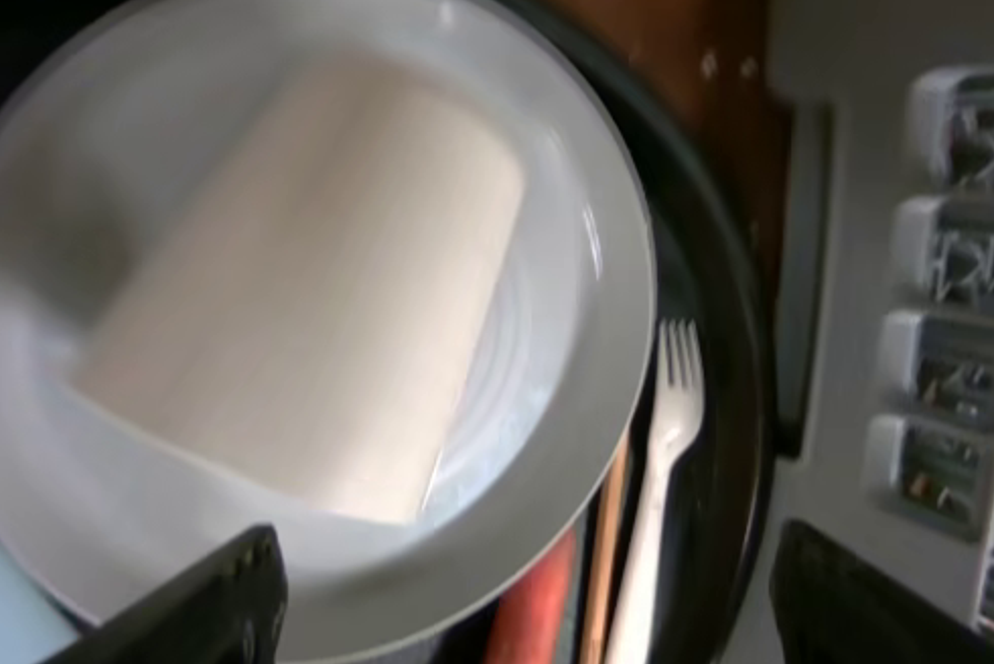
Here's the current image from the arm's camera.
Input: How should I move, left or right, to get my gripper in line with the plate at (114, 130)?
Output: Left.
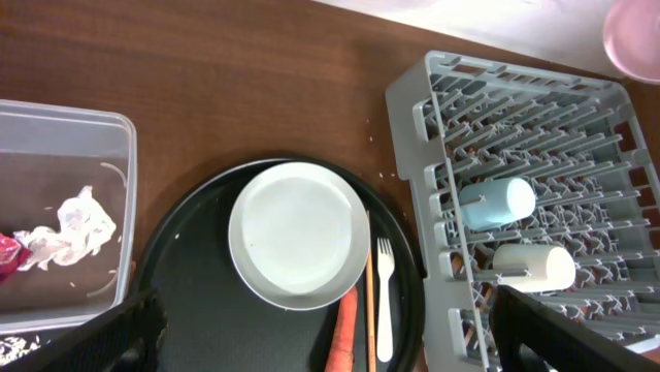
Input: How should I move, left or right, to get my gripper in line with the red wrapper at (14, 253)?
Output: Left.
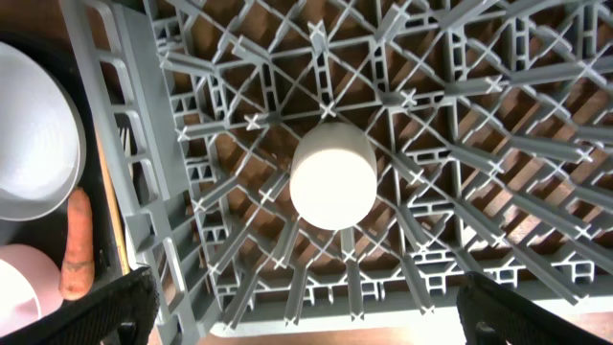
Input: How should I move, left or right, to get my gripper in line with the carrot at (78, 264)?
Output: Left.
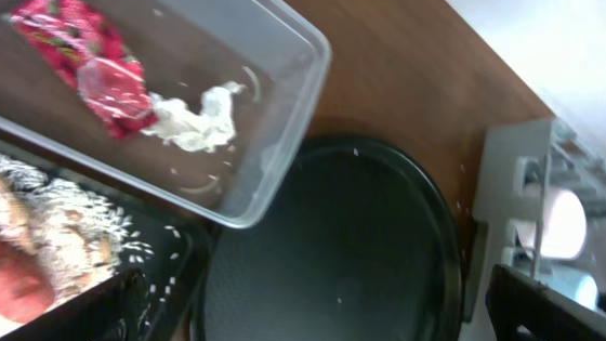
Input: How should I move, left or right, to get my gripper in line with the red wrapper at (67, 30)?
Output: Left.
